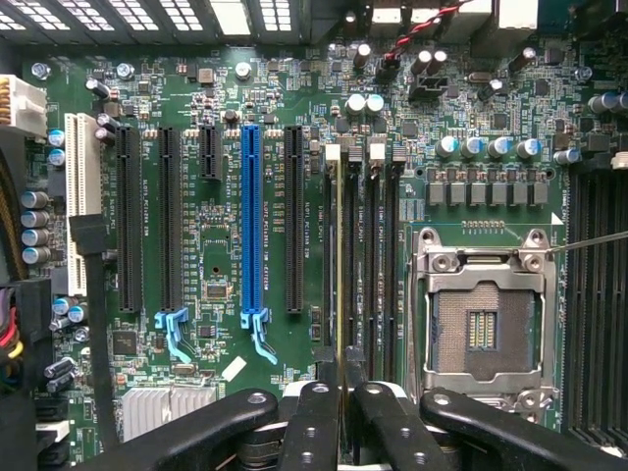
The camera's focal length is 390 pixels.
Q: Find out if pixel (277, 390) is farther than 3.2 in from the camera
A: Yes
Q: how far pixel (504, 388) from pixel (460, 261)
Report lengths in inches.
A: approx 2.7 in
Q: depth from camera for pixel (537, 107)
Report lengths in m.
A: 0.196 m or so.
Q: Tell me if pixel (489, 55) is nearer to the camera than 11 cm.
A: No
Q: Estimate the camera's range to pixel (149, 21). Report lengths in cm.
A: 17.1 cm from the camera.
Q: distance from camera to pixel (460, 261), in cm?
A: It's about 19.6 cm away.
